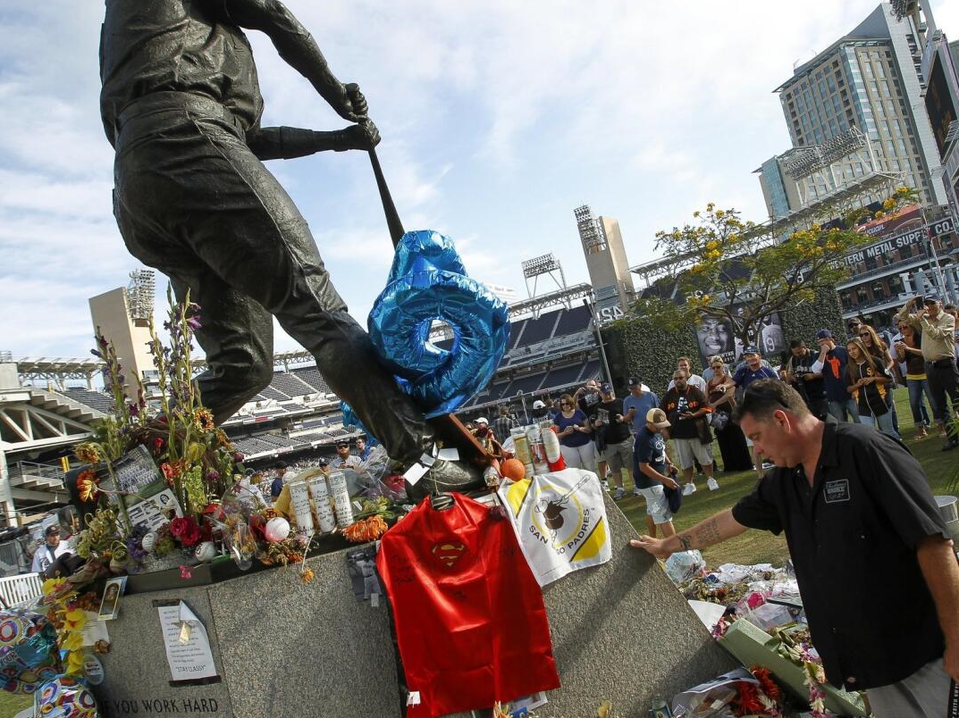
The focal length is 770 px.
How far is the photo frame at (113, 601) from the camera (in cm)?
284.6
